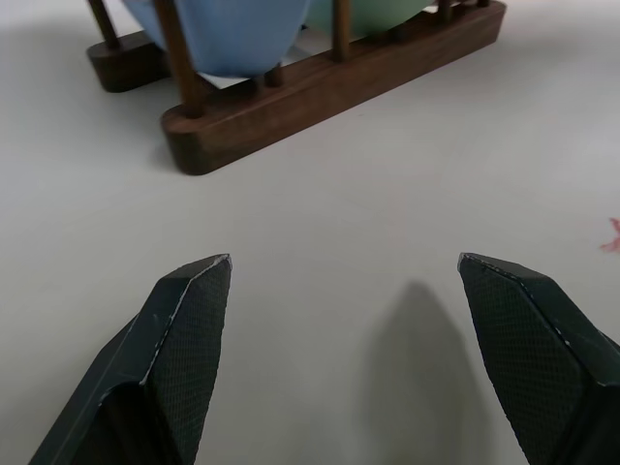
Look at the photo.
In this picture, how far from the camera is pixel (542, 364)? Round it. 7 cm
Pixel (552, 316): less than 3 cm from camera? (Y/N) N
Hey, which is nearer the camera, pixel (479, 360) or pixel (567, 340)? pixel (567, 340)
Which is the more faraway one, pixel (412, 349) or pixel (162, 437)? pixel (412, 349)
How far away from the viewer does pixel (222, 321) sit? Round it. 9 cm
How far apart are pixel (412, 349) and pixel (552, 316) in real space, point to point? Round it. 4 cm
